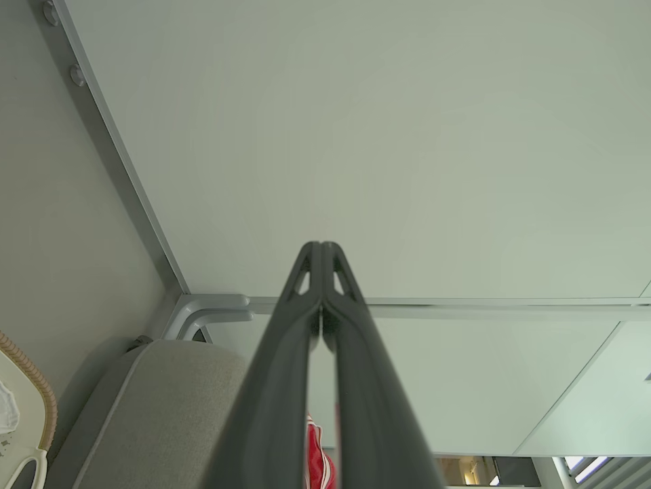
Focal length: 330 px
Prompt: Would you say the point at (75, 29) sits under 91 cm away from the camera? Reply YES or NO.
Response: YES

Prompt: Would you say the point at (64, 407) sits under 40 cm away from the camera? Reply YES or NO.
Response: NO

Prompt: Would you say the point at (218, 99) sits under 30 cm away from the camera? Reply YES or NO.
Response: NO

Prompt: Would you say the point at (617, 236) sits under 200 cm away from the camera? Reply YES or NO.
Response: YES

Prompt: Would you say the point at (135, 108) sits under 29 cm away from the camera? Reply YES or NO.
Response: NO

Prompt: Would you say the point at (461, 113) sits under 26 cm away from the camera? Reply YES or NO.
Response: NO

